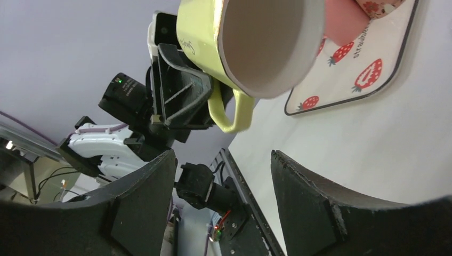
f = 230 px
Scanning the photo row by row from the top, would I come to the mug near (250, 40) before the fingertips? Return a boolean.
true
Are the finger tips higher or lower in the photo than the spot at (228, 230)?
higher
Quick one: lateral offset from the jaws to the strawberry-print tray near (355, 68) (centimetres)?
25.0 right
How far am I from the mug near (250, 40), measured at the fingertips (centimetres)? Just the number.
8.5
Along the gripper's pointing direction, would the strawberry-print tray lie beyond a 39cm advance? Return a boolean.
false
